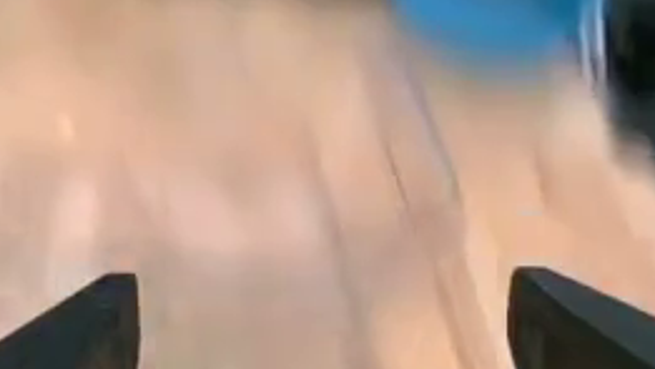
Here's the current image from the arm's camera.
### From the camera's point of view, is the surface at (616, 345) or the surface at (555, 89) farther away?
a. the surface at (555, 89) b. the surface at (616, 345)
a

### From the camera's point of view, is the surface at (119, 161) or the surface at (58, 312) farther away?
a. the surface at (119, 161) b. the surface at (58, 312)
a

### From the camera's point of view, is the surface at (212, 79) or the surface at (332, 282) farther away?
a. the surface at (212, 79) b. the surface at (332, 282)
a

